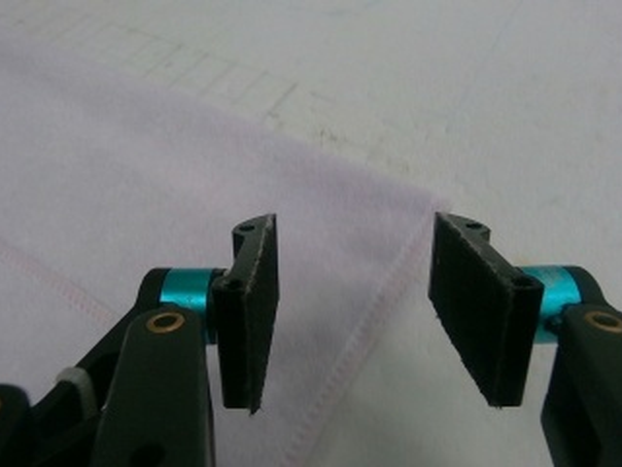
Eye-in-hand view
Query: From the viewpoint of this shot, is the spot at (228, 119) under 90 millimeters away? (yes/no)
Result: no
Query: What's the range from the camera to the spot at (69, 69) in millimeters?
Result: 232 millimeters
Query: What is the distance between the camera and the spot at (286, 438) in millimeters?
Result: 121 millimeters
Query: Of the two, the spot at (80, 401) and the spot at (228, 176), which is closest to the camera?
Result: the spot at (80, 401)
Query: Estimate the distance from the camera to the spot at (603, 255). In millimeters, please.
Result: 144 millimeters
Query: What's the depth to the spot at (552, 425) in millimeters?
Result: 69 millimeters
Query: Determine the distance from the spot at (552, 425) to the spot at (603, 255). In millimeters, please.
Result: 99 millimeters
